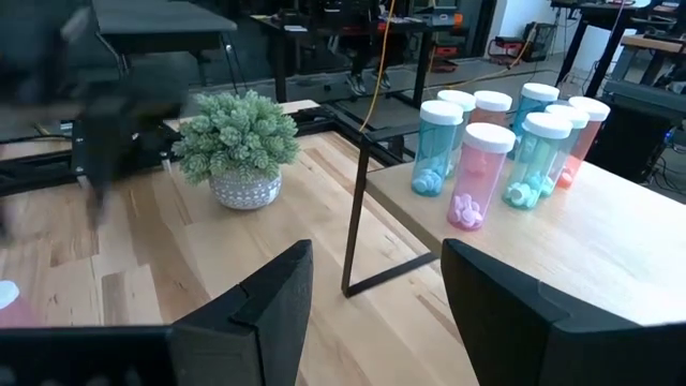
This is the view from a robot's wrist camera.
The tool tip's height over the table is twenty centimetres.
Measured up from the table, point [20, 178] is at two centimetres.
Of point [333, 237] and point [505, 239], point [333, 237] is lower.
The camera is twenty-eight centimetres above the table.
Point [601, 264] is fourteen centimetres above the table.
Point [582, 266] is fourteen centimetres above the table.
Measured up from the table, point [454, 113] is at twenty centimetres.
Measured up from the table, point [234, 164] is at eight centimetres.
